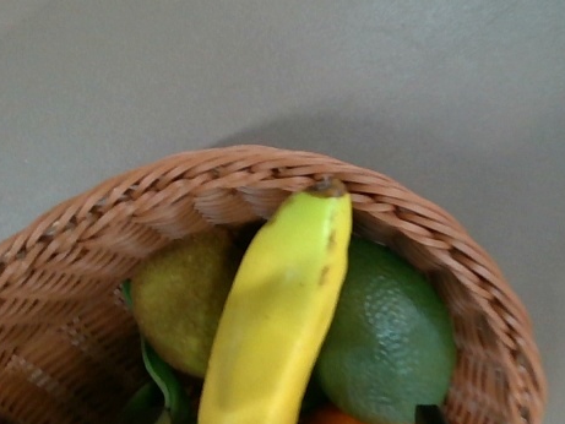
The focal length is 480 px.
The banana @ [266, 368] sits 0.162 m from the camera.
Of point [159, 66] and point [88, 226], the more remote from the camera is point [159, 66].
Of point [94, 233] and point [221, 71], the one with the larger depth is point [221, 71].
